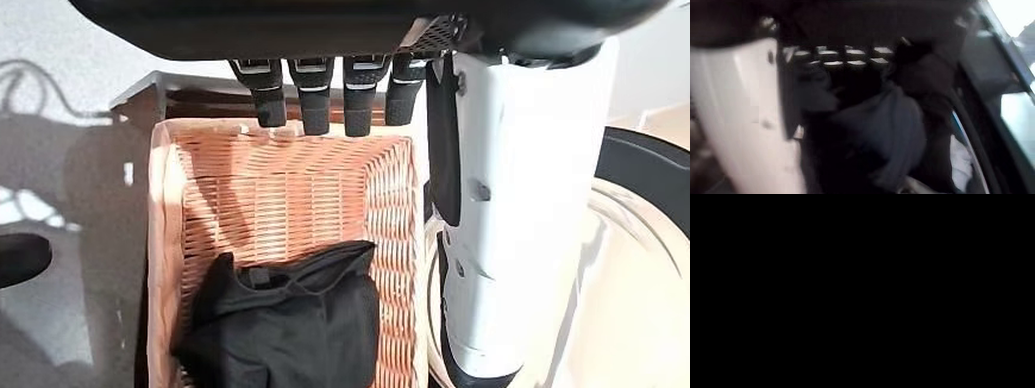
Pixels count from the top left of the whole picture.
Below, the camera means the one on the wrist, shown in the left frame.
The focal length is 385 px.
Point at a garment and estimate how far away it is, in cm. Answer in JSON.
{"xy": [284, 356], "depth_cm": 29.8}
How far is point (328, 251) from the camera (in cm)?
37.1
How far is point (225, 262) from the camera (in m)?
0.31
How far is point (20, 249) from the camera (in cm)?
50.4
